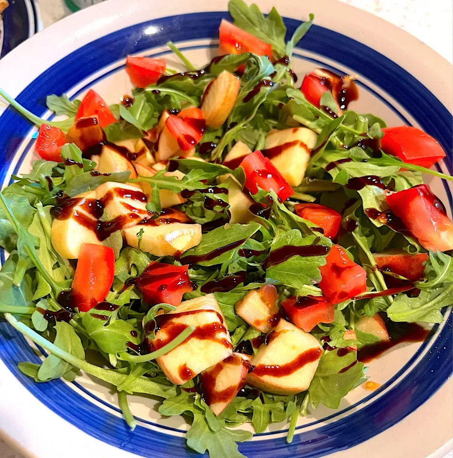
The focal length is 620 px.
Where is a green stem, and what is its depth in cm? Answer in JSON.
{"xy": [92, 368], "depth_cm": 25.8}
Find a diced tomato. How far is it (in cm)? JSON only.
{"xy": [93, 275], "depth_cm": 26.5}
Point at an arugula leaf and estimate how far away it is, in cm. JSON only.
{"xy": [222, 242], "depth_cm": 27.9}
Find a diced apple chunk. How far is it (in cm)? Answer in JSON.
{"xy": [198, 343], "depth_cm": 25.8}
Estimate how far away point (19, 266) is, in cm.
25.9
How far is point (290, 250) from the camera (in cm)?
27.5
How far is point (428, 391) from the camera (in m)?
0.266
